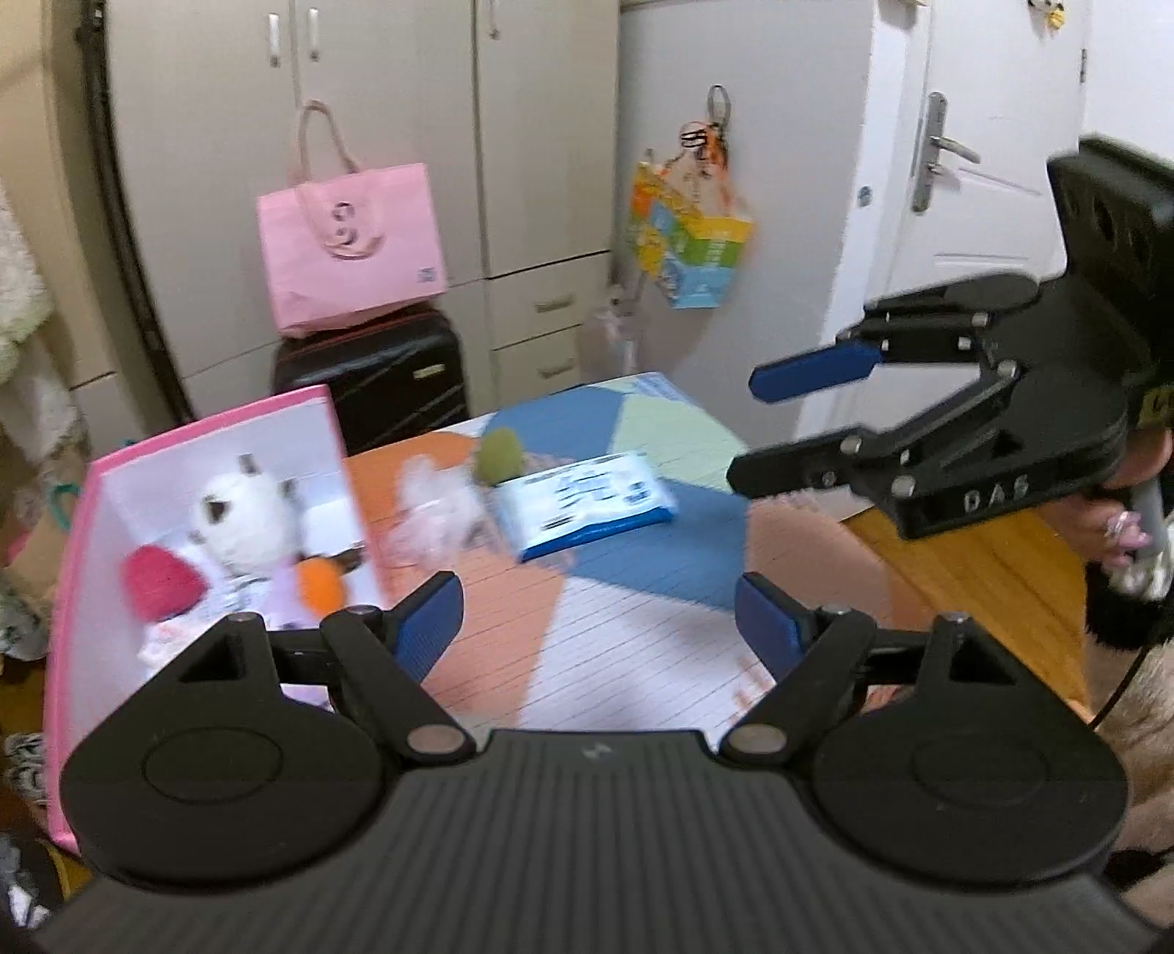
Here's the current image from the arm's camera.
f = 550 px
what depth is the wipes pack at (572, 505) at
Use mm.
396
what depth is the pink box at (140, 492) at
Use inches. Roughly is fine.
12
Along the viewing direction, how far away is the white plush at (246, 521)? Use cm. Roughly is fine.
32
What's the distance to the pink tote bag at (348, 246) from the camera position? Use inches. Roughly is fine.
33
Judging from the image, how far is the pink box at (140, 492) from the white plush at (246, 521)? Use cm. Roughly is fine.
11
